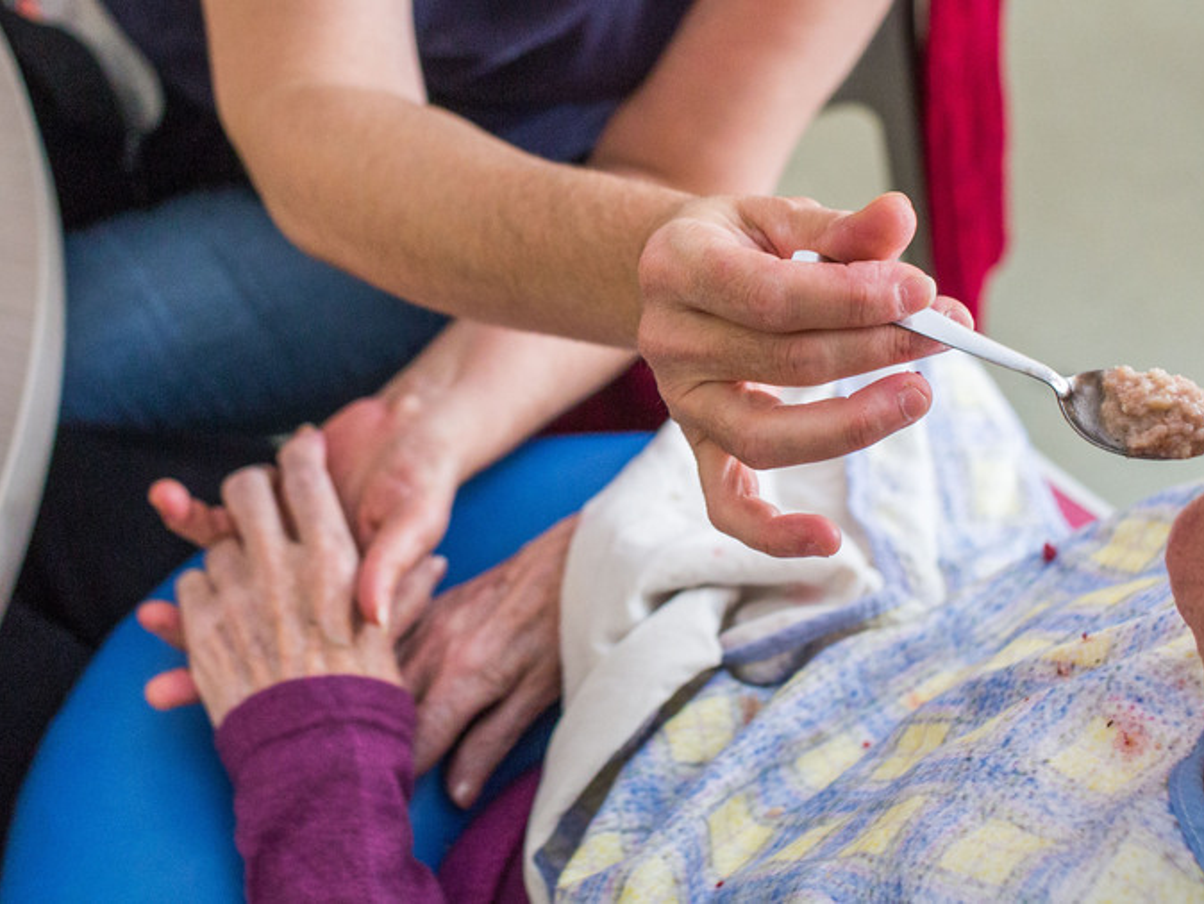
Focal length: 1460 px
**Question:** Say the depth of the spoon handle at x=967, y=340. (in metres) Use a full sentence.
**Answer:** From the lens, the spoon handle at x=967, y=340 is about 0.523 metres away.

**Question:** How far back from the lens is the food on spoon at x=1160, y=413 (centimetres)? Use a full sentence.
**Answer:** The food on spoon at x=1160, y=413 has a depth from the camera of 58.5 centimetres.

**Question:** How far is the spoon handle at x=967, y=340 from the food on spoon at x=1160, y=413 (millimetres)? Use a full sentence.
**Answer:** The distance of the spoon handle at x=967, y=340 from the food on spoon at x=1160, y=413 is about 117 millimetres.

